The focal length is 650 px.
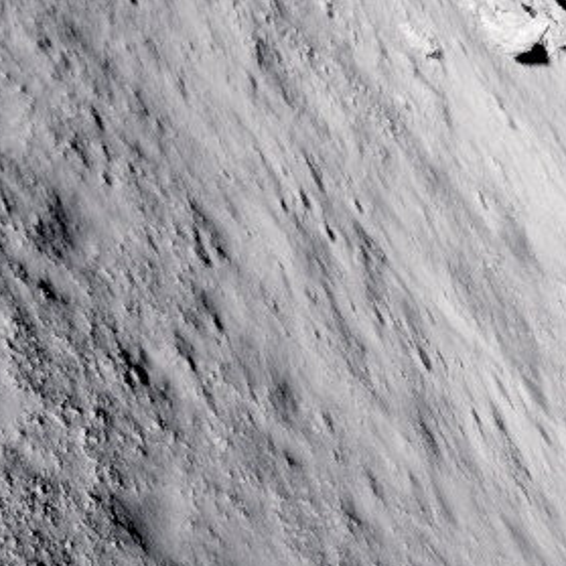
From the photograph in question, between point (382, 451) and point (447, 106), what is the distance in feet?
59.9

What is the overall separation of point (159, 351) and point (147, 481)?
6.54 ft

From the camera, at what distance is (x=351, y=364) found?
12480mm

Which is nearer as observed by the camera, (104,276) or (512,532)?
(104,276)

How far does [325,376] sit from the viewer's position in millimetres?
11594

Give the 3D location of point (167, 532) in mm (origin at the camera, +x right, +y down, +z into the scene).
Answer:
(-1303, 2849, 7229)

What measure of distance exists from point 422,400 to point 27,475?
29.5ft

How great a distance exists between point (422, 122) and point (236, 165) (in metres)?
11.8

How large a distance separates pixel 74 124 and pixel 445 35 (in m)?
24.5

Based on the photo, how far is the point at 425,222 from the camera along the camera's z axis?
63.2ft

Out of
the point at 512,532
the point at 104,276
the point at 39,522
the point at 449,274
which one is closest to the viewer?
the point at 39,522

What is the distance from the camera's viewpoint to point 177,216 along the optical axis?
11.2 metres

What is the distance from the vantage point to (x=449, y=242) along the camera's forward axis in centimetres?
1944

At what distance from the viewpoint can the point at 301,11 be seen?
71.9ft

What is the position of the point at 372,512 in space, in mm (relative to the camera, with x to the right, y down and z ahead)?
(1456, 3724, 10174)

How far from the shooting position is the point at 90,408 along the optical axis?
753cm

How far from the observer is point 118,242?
31.8 feet

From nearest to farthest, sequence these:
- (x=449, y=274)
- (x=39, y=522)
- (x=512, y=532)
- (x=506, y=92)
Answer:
(x=39, y=522) < (x=512, y=532) < (x=449, y=274) < (x=506, y=92)

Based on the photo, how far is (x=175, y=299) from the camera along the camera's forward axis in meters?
9.86

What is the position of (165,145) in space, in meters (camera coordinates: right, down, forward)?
(-2.14, -2.50, 12.33)

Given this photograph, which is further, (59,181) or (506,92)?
(506,92)

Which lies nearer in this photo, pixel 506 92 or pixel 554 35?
pixel 506 92

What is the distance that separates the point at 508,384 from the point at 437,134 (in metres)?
10.6
